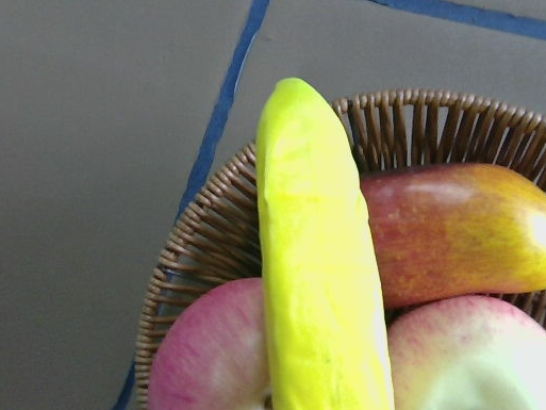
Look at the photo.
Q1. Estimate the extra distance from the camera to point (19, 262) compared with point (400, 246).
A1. About 4.2 inches

